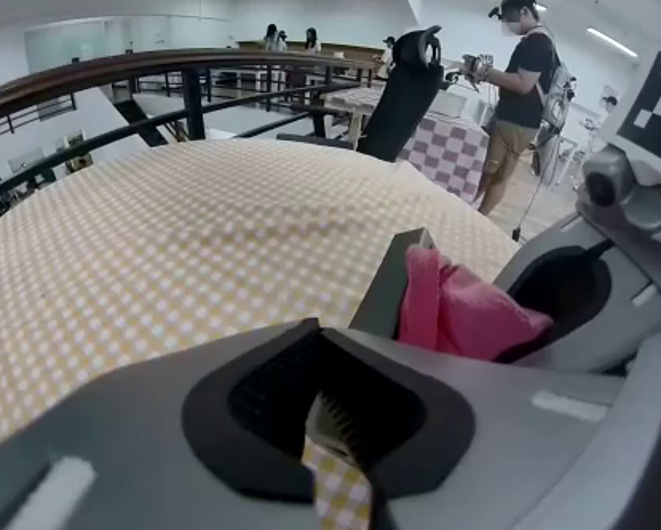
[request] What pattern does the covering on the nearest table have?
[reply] A yellow and white check.
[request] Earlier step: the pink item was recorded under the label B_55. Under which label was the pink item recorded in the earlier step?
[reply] The pink item was recorded under the label B_55.
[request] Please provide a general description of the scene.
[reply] Grey gripper jaws with black inner pads are in the foreground, above a table covered with a checked cloth, and a pink cloth-like item is beside a dark, box-like object. Behind the table are a dark railing, a black office chair and a standing person wearing a cap and a backpack. Several other people are visible farther back in the bright indoor space.
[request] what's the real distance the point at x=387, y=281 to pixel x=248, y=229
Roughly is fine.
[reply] roughly 0.22 meters
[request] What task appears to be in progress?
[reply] Handling a pink cloth-like item with grippers.
